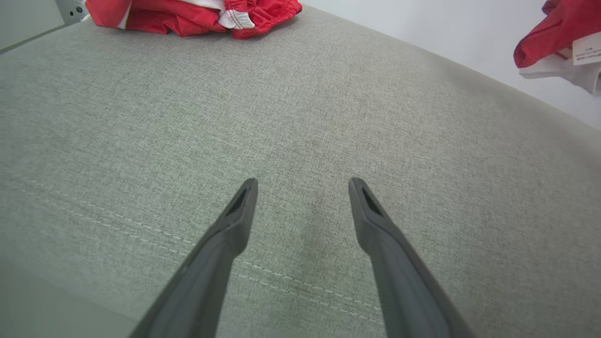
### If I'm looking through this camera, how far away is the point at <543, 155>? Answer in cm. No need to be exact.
22 centimetres

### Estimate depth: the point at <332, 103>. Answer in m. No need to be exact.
0.20 metres

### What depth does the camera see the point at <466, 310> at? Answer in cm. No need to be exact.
13 centimetres

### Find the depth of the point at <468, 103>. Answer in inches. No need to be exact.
10 inches

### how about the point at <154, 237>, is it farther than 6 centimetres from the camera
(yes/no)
yes

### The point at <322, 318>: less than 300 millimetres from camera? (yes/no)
yes

